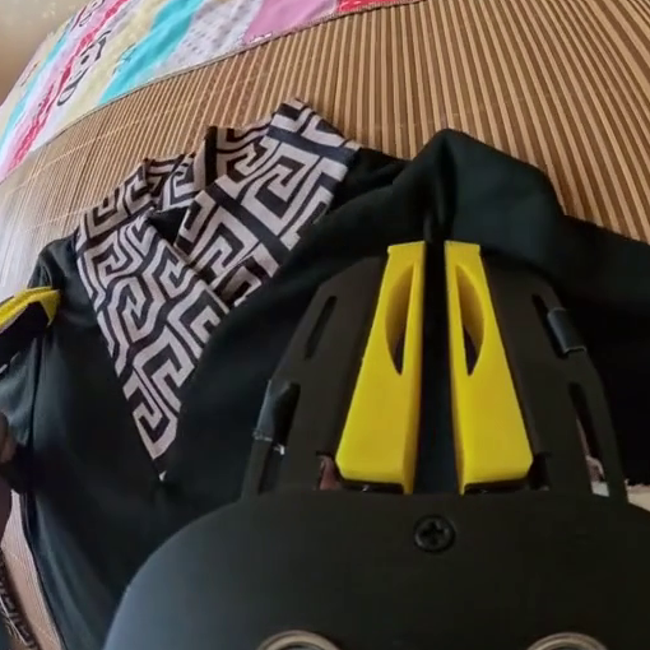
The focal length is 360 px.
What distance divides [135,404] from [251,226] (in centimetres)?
11.9

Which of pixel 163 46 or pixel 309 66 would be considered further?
pixel 163 46

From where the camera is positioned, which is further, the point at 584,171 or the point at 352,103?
the point at 352,103

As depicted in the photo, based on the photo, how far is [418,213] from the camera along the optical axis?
13.4 cm

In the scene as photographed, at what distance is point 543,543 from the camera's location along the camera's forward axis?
0.138 ft

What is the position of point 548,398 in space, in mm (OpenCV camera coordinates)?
(44, 17, 64)

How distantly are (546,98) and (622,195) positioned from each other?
7.1 centimetres

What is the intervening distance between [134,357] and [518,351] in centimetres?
20.2

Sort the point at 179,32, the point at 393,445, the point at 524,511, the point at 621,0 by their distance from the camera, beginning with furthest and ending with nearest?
the point at 179,32
the point at 621,0
the point at 393,445
the point at 524,511

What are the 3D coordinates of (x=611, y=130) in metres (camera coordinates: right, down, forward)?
(0.138, -0.095, 0.121)

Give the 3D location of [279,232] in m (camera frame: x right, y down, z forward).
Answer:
(-0.024, -0.045, 0.180)

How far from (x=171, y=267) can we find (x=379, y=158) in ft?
0.43

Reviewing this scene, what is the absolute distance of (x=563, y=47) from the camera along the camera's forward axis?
0.452ft

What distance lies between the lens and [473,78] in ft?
0.52

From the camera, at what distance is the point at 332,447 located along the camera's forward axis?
0.07 m

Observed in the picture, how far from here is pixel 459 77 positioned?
0.534 feet

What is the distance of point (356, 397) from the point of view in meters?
0.08

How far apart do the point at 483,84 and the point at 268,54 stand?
0.587ft

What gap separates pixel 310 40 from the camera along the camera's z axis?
8.82 inches

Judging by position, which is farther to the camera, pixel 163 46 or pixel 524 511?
pixel 163 46

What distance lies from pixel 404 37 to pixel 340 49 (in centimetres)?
4.7

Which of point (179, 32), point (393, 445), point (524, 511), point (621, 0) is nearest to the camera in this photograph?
point (524, 511)

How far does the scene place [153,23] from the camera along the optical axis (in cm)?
37.6
